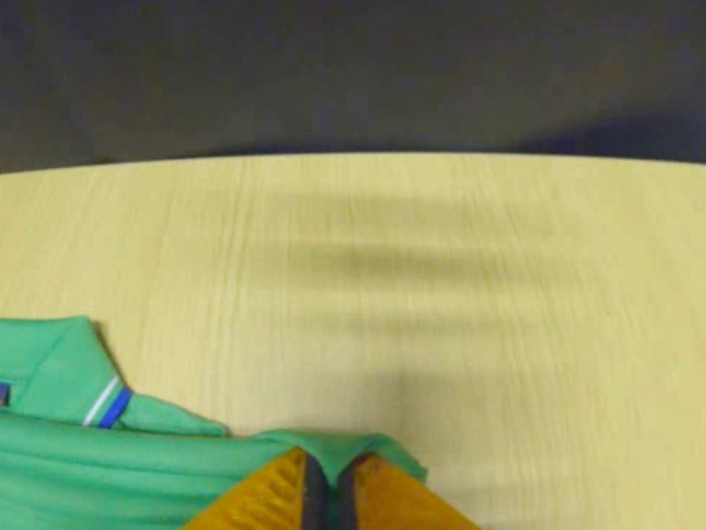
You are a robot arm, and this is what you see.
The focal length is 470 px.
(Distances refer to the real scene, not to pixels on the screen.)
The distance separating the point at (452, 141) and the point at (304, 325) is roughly 15 cm.
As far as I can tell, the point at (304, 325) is 20 cm from the camera.
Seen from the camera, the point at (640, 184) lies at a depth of 26 cm.
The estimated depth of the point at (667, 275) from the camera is 22 cm.
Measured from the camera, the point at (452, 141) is 26 cm away.
